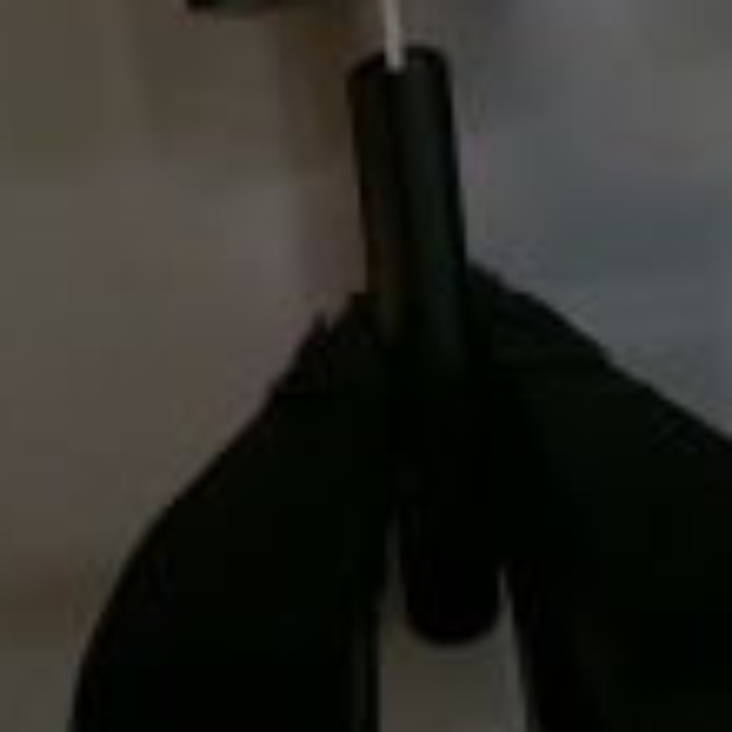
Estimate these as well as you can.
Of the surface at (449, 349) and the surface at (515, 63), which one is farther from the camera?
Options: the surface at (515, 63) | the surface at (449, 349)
the surface at (515, 63)
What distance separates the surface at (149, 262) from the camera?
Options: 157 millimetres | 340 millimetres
157 millimetres
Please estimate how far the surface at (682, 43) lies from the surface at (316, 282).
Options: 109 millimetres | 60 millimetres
60 millimetres
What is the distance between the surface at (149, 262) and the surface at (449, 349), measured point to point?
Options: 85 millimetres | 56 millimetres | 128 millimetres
56 millimetres
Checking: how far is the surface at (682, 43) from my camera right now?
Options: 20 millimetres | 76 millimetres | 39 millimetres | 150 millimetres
150 millimetres
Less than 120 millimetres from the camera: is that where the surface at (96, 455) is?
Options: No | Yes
No
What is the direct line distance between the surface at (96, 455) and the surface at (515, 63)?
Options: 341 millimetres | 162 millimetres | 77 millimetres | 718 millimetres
77 millimetres
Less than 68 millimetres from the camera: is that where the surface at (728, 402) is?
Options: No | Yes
No
